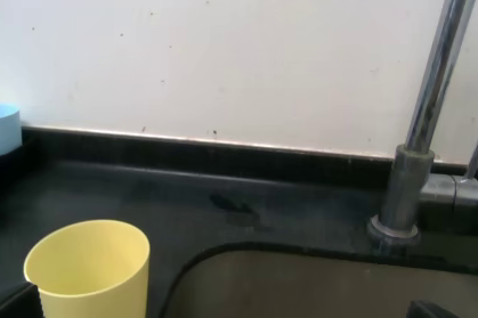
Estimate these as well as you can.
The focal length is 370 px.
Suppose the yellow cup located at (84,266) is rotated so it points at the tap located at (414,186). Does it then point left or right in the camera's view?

right

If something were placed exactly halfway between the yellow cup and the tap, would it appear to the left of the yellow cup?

no

